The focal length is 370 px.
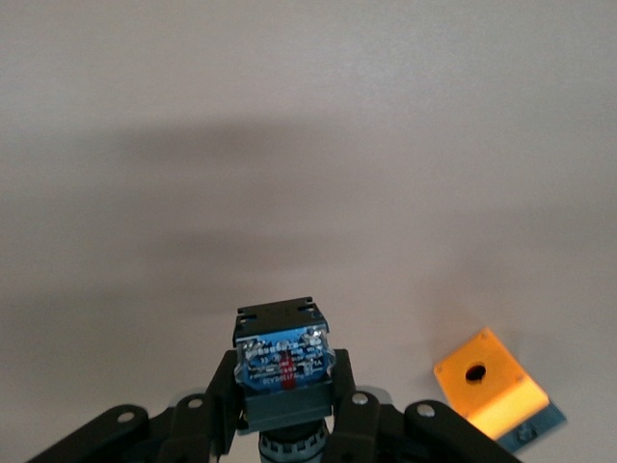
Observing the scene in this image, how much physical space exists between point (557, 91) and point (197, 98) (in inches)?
11.33

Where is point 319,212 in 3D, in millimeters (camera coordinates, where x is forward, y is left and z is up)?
(327, -8, 18)

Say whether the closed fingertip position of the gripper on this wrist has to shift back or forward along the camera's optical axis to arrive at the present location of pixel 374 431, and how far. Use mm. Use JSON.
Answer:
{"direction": "back", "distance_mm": 64}

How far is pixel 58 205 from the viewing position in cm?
32.0

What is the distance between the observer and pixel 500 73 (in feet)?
0.955

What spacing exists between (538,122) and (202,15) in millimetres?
278

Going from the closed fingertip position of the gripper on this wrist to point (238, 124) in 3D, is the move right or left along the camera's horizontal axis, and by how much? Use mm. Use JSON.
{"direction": "left", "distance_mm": 47}

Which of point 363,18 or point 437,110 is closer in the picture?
point 363,18

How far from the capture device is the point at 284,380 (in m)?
0.130

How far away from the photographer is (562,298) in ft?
1.183

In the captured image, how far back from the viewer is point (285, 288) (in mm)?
351

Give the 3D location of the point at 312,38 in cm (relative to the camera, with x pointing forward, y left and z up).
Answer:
(28.0, -0.1, 14.7)

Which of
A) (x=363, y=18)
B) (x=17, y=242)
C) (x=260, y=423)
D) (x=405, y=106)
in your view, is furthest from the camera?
(x=17, y=242)

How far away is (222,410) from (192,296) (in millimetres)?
244

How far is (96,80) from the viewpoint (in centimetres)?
28.7

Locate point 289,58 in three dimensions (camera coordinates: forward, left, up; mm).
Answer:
(285, 16, 134)

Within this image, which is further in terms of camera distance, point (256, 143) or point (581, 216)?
point (581, 216)

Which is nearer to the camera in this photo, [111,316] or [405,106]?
[405,106]

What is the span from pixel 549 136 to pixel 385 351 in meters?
0.246

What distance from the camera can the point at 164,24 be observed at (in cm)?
27.5

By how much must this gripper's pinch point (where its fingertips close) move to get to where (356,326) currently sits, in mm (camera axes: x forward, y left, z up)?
(202, -55, -32)

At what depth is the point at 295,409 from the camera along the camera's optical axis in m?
0.132

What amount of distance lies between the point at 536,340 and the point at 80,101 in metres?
0.472

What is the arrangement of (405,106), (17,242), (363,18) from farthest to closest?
(17,242), (405,106), (363,18)

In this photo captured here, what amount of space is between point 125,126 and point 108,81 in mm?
35

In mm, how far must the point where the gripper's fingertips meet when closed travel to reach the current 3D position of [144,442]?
69

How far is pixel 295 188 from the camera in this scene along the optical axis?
319 mm
